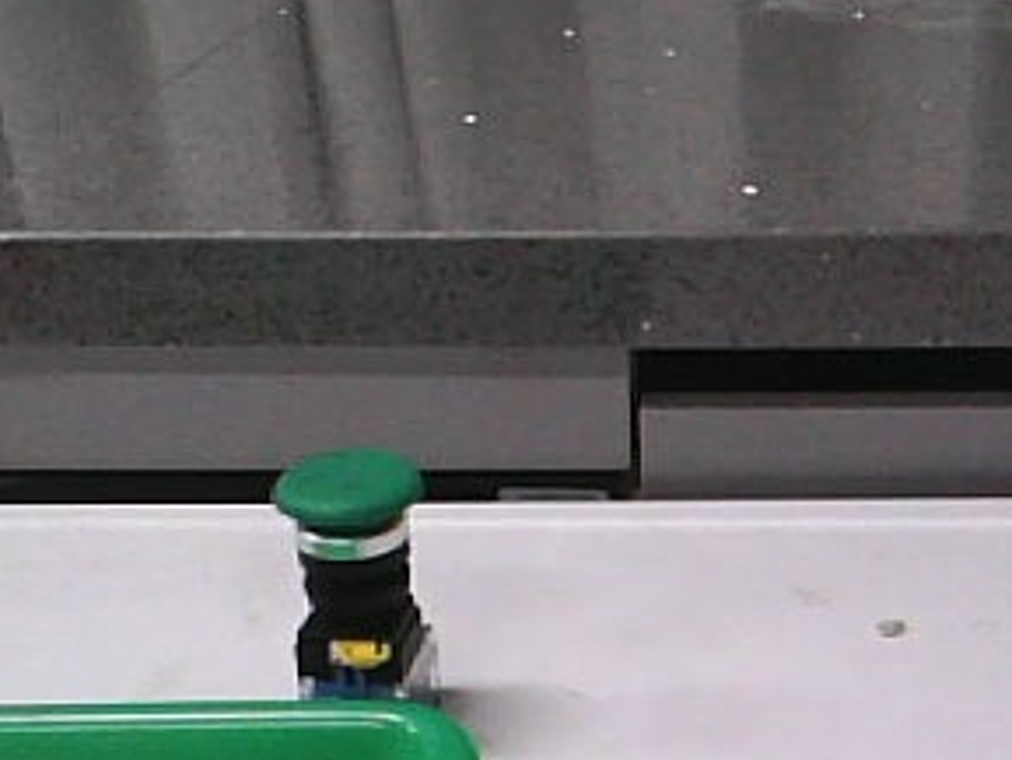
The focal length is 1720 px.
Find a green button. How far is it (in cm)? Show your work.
Location: (341, 488)
Edges: (274, 492), (421, 492)
Size in the image = 421 − 274 = 147 px
True size ≈ 3.7 cm
Distance from the camera = focal length × true size ÷ size in the image = 1720 × 3.7 ÷ 147 = 43.3 cm
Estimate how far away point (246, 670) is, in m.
0.51
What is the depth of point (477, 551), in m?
0.57
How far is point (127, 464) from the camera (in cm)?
61.5
